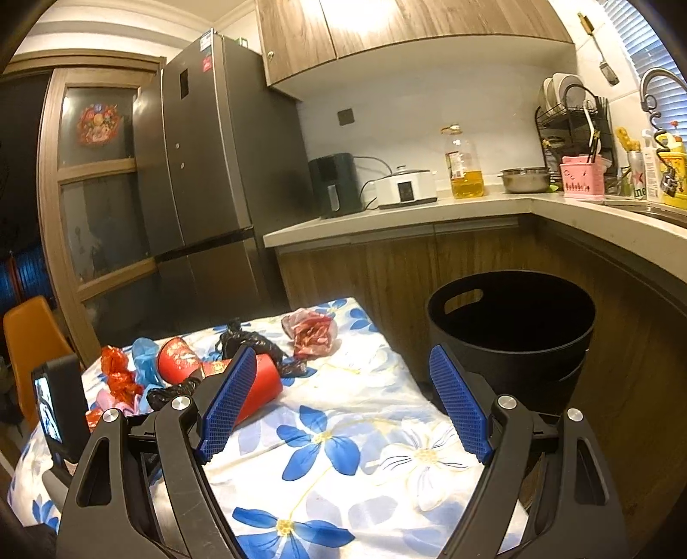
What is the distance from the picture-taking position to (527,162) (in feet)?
3.427

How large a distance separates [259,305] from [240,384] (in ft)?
3.109

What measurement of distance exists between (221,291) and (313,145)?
0.968 m

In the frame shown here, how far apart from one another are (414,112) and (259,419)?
4.808ft

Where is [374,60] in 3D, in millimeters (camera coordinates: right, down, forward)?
(156, -1039, 927)

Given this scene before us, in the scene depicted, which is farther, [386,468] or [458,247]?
[458,247]

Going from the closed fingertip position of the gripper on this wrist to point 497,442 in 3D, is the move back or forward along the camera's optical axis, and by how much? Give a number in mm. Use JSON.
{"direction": "back", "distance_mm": 71}

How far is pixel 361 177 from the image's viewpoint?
1363 millimetres

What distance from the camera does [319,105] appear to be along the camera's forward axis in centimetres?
130.7

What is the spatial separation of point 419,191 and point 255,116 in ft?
2.615

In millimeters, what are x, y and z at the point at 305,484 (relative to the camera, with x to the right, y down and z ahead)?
(-33, 181, 184)

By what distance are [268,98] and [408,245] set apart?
100.0 centimetres

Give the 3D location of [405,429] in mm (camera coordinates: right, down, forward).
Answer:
(64, 150, 234)

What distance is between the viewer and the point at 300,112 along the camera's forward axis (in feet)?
4.439

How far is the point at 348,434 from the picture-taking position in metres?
0.237

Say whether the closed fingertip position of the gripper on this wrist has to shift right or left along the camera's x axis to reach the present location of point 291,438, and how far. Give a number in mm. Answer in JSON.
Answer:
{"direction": "left", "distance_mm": 54}

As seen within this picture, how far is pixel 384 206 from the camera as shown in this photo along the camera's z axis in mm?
1108

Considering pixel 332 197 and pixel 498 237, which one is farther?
pixel 332 197

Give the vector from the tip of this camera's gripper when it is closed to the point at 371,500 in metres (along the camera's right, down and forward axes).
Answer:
(0.023, 0.141, 0.030)

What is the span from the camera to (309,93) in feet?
4.022

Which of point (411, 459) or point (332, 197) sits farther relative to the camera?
point (332, 197)

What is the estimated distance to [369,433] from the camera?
0.773ft

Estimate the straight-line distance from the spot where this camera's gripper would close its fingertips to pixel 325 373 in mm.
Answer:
242

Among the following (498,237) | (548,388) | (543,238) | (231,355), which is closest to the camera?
(548,388)

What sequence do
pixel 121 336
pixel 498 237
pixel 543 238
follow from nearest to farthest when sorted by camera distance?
pixel 543 238 → pixel 498 237 → pixel 121 336

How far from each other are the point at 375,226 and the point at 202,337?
2.055ft

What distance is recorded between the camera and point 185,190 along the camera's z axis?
0.943m
